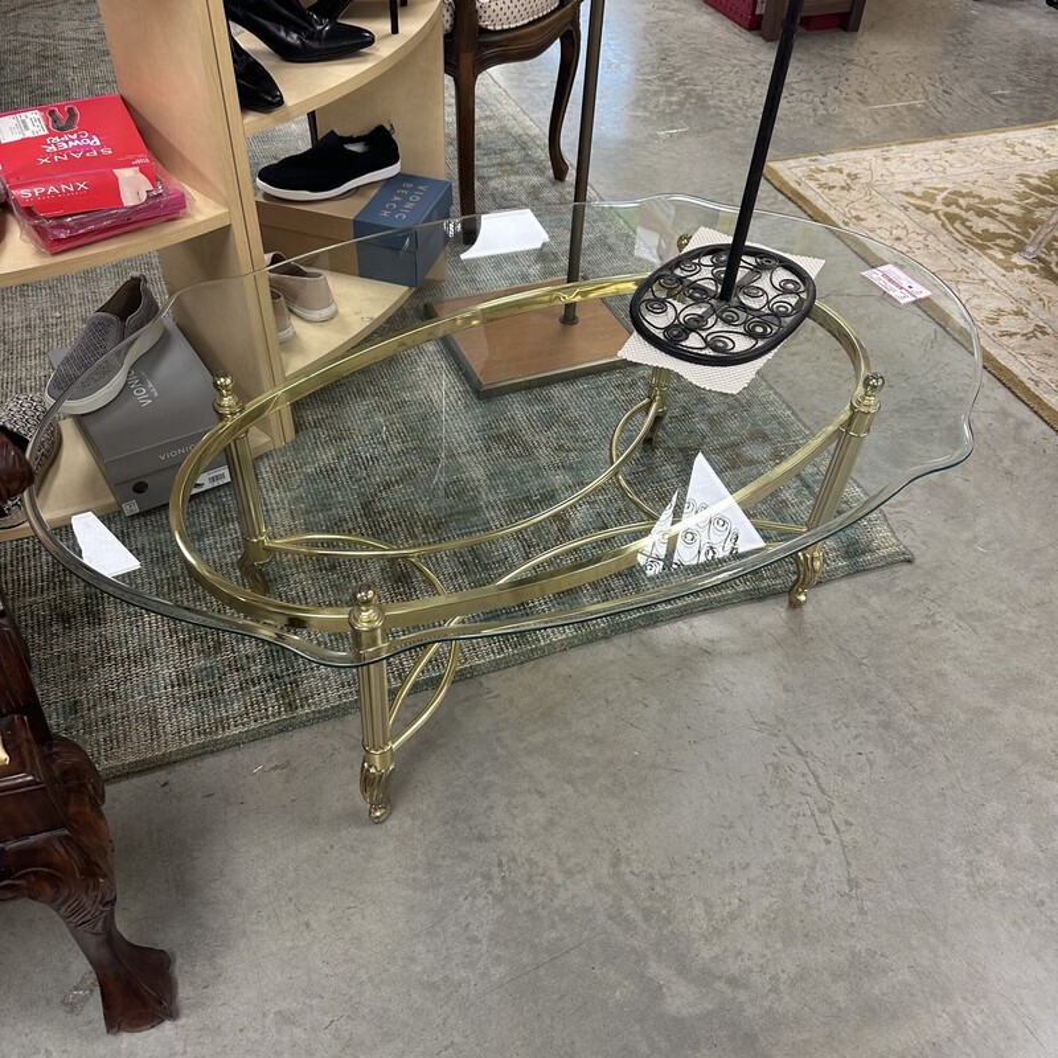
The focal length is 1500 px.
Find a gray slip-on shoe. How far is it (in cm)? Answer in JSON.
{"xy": [106, 349], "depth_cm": 216.5}
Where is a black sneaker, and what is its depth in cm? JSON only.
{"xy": [332, 167], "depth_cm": 257.5}
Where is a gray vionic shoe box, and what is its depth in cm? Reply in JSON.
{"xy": [154, 425], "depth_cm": 207.1}
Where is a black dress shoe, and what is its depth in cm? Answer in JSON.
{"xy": [254, 81], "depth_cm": 214.7}
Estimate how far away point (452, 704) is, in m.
2.154
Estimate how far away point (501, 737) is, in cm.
211.8
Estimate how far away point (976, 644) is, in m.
2.285
